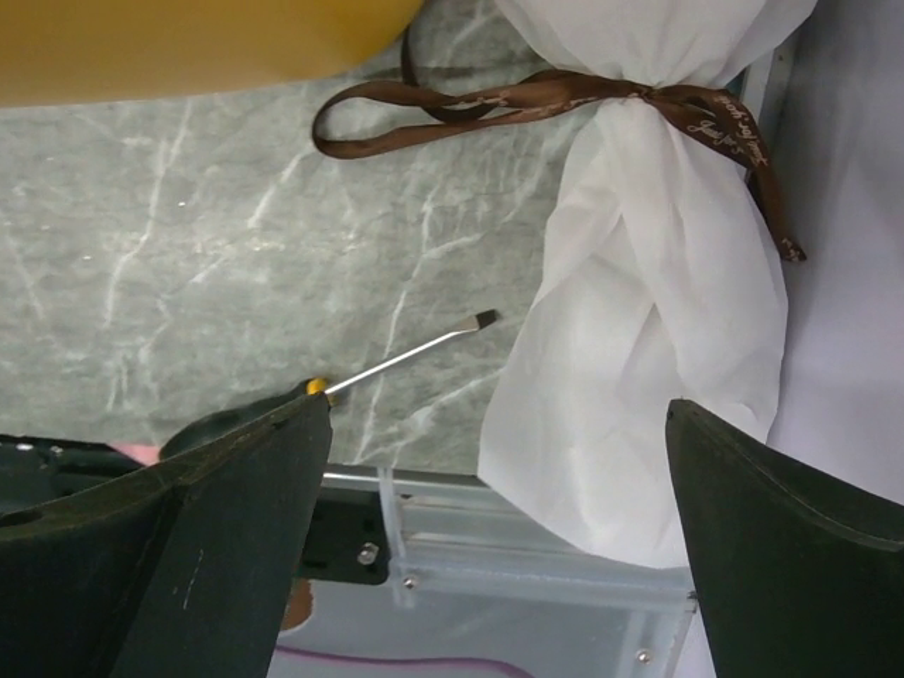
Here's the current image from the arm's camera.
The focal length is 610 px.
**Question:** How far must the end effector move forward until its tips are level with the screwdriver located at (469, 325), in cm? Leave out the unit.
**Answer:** 11.8

